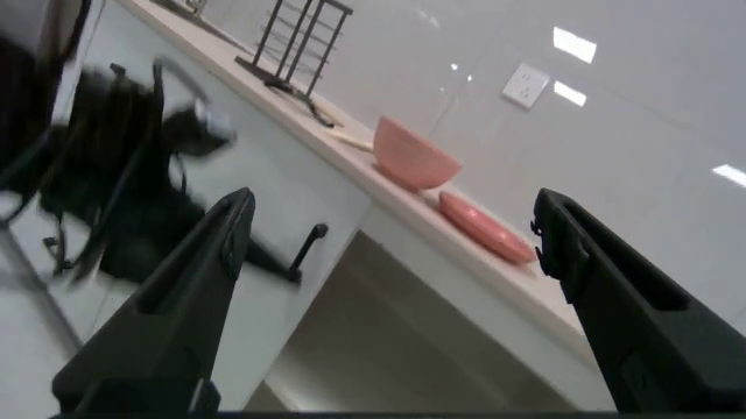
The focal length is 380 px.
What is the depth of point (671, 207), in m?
0.825
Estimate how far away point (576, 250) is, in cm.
9.6
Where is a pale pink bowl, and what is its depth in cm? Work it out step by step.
Position in the image: (451, 208)
Edge pixels: (439, 200), (531, 260)
Size in pixels = √((531 - 439)² + (260 - 200)²) = 110 px
True size ≈ 14.2 cm
Distance from the camera = focal length × true size / size in pixels = 380 × 14.2 / 110 = 49.1 cm
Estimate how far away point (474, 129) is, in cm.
103.0
